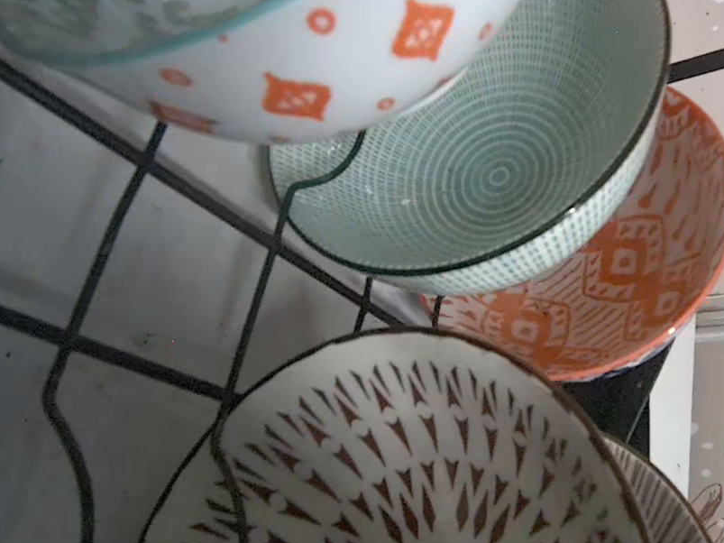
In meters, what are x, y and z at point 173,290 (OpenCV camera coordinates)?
(-0.045, 0.005, 0.169)

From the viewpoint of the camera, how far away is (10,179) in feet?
0.48

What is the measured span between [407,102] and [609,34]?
0.247ft

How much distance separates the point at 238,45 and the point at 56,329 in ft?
0.28

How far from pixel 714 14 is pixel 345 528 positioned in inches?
20.27

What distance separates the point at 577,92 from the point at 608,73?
0.01m

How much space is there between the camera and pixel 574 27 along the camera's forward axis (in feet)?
0.54

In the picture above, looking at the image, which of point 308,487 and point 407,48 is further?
point 308,487

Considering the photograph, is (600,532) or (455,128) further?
(455,128)

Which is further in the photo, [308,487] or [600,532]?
[308,487]

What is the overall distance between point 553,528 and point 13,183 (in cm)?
13.2

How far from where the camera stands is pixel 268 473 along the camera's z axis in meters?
0.15

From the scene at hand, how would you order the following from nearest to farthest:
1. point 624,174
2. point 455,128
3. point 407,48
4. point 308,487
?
1. point 407,48
2. point 624,174
3. point 308,487
4. point 455,128

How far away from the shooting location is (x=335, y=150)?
190mm

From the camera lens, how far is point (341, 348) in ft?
0.47

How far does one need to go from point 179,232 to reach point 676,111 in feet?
0.54

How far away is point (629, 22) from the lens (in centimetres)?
14.7

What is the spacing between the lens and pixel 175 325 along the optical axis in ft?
0.55

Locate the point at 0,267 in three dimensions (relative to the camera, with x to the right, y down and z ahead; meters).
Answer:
(-0.069, 0.000, 0.141)

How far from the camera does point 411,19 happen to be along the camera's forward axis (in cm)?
9.2

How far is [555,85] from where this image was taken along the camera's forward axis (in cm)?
16.7

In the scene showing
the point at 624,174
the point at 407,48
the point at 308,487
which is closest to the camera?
the point at 407,48

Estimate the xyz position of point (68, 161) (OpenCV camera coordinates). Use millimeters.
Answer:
(-62, -23, 155)
